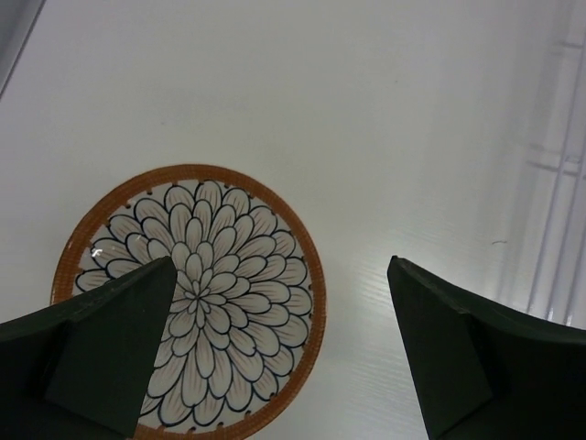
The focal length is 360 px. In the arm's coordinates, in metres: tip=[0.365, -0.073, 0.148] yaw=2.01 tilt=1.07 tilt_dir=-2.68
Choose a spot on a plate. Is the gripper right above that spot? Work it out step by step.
Plate: pixel (241, 341)
Going straight down, the gripper lands at: (293, 276)
Offset right in the picture ≈ -0.041 m
Offset up in the picture ≈ -0.048 m
Picture right, in the arm's axes = (cos(yaw), sin(yaw)) = (cos(2.01), sin(2.01)) = (-0.425, 0.905)
Picture up, in the arm's axes = (-sin(yaw), cos(yaw)) = (-0.905, -0.425)
Move = offset right * picture right + offset up * picture up = -0.041 * (-0.425, 0.905) + (-0.048) * (-0.905, -0.425) = (0.061, -0.017) m
New position = tip + move = (0.365, -0.073) + (0.061, -0.017) = (0.426, -0.090) m
Length of the move = sqrt(0.061^2 + (-0.017)^2) = 0.063 m
Lined up (within 0.02 m)? 0.063 >= 0.02, so no
